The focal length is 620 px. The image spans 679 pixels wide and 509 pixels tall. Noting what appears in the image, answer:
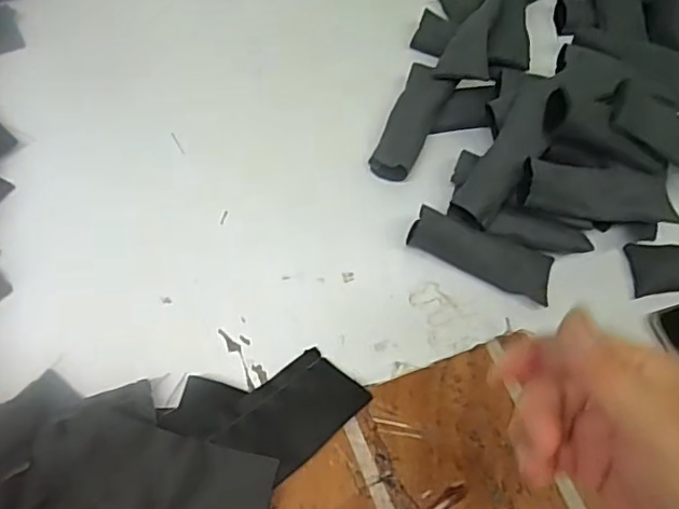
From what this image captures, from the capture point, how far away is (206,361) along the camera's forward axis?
1.328 ft

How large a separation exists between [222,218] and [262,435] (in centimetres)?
16.8

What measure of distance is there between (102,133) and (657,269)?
1.421 ft

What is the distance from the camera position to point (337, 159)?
0.488m

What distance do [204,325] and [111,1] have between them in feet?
1.098

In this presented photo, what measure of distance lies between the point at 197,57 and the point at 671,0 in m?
0.415

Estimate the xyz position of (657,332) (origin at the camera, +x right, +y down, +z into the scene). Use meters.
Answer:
(0.223, 0.055, 0.437)

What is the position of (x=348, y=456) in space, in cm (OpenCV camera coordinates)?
(0.5, 12.1, 37.2)

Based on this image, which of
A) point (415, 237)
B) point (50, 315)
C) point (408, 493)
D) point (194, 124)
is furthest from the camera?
point (194, 124)

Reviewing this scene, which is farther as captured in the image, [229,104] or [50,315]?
[229,104]

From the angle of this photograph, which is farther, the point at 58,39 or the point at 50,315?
the point at 58,39

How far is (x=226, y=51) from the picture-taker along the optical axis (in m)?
0.546

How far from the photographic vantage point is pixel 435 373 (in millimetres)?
401

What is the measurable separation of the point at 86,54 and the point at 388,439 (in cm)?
40.3

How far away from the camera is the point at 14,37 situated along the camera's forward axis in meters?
0.521

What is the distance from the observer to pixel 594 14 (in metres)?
0.565

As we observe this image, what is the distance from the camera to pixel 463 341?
42.6cm

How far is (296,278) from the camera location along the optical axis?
43.9 centimetres

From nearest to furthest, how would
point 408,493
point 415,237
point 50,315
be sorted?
1. point 408,493
2. point 50,315
3. point 415,237

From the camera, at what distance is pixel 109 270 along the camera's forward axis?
1.424 feet

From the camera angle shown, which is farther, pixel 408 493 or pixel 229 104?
pixel 229 104

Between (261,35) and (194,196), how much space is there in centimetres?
18.6

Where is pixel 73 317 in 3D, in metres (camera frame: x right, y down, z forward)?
(-0.177, 0.042, 0.414)
